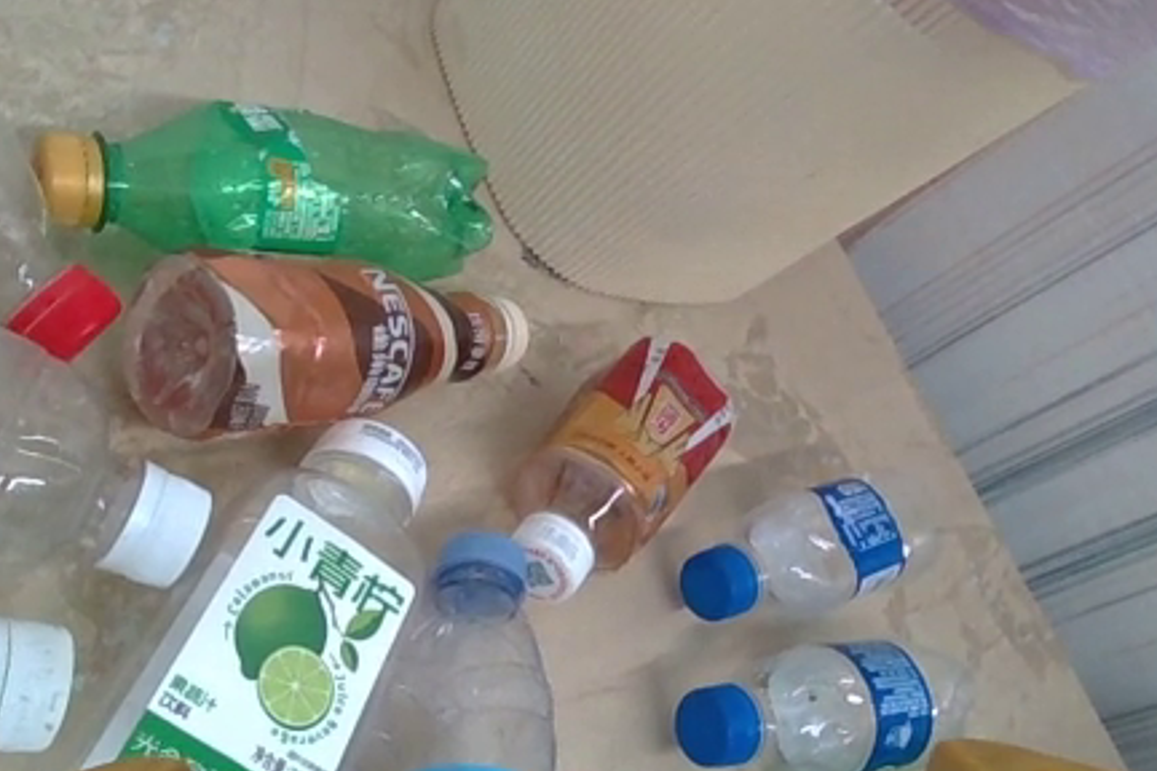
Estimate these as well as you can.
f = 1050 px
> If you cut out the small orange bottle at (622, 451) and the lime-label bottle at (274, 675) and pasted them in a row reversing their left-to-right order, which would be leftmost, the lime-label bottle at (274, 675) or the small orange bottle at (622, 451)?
the small orange bottle
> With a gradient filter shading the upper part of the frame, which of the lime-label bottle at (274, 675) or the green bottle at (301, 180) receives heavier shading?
the green bottle
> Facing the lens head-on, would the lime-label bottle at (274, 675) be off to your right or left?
right
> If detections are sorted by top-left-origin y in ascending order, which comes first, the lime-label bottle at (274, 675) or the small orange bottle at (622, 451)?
the small orange bottle
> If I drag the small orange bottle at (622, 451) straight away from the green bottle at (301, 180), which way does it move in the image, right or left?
right
